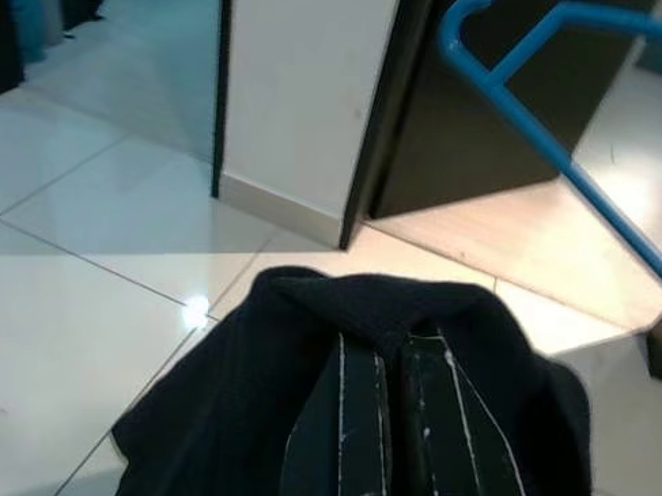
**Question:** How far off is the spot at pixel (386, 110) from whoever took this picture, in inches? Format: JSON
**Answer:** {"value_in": 43.6}

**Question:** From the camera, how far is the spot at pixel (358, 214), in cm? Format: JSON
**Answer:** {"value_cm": 128.0}

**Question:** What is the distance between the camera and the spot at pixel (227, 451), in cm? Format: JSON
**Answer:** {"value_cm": 10.8}

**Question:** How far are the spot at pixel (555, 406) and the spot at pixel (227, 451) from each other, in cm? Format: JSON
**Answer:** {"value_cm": 7.6}

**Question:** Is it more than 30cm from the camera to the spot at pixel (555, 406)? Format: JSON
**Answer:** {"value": false}

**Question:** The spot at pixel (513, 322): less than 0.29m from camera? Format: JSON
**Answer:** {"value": true}

